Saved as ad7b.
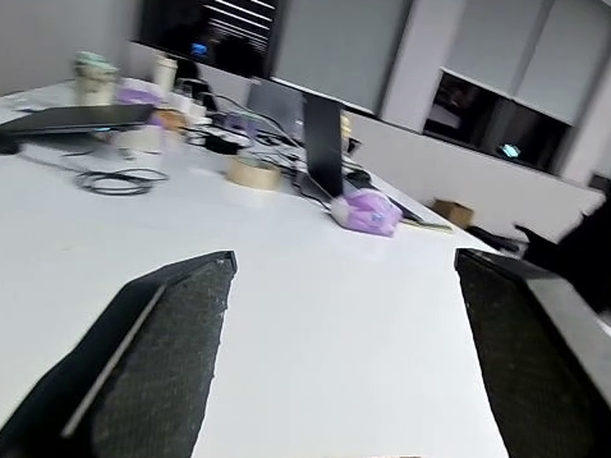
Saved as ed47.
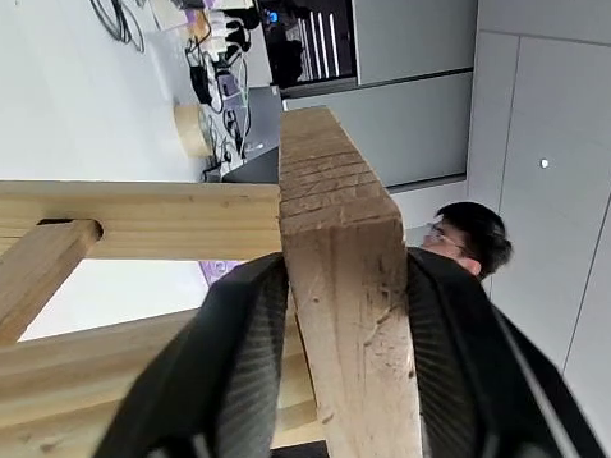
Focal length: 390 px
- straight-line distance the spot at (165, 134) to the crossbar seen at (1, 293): 63.5 cm.
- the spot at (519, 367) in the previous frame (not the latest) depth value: 6.7 cm.
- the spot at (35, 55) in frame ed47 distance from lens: 37.2 cm.
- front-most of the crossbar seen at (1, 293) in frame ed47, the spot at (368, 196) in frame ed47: The spot at (368, 196) in frame ed47.
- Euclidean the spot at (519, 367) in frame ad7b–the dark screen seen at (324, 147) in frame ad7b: 93.9 cm.
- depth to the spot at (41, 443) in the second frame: 9.6 cm.
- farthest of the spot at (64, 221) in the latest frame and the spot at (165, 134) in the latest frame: The spot at (165, 134) in the latest frame.
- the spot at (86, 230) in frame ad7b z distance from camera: 45.3 cm.
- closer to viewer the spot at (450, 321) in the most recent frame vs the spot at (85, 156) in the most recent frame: The spot at (450, 321) in the most recent frame.
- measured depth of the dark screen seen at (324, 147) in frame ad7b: 97.7 cm.
